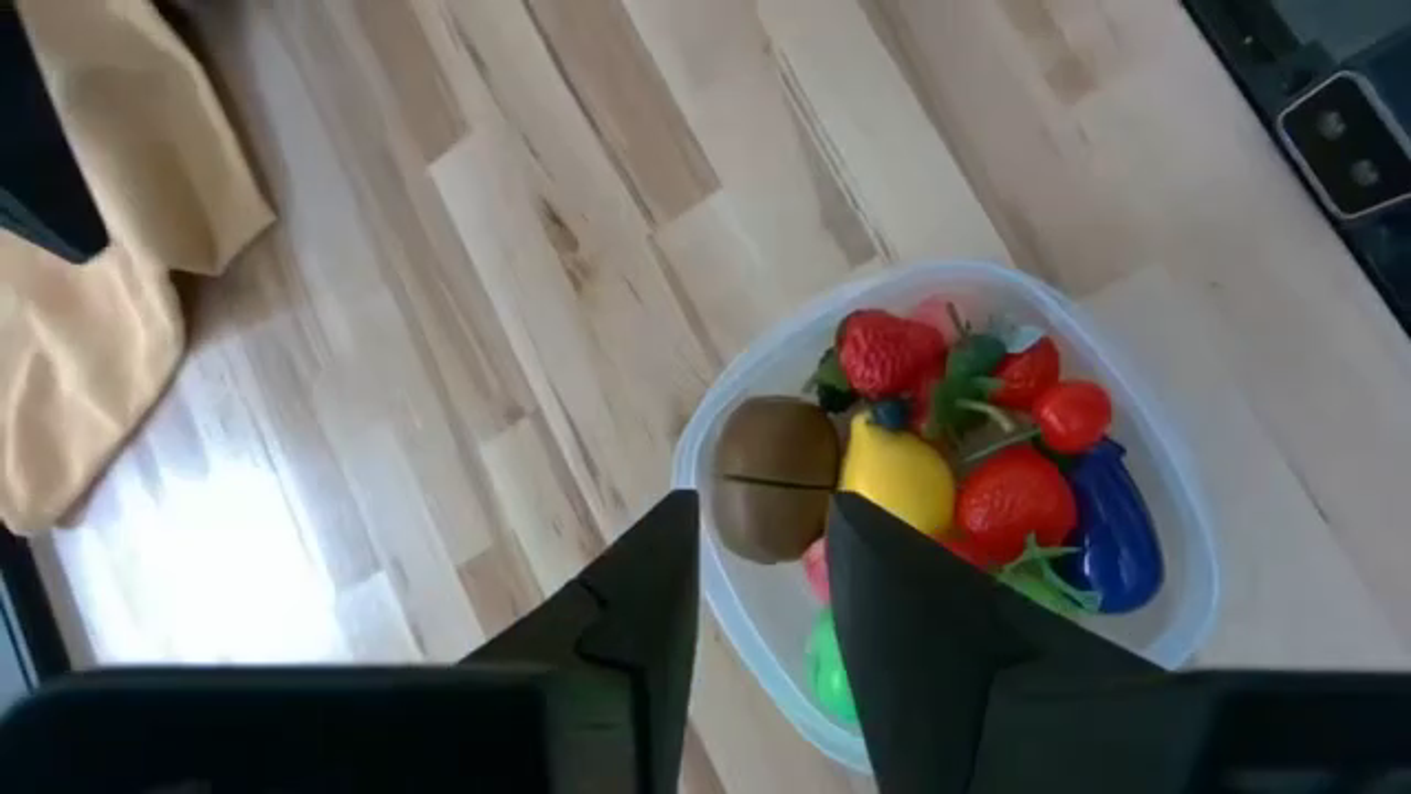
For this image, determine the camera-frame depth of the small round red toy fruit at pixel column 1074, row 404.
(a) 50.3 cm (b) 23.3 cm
(b)
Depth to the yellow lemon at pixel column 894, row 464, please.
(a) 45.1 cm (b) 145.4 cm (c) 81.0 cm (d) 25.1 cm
(d)
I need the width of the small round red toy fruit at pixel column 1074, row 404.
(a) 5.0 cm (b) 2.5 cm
(b)
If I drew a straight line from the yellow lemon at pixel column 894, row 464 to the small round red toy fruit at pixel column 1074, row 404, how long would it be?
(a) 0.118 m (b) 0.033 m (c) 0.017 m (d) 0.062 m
(d)
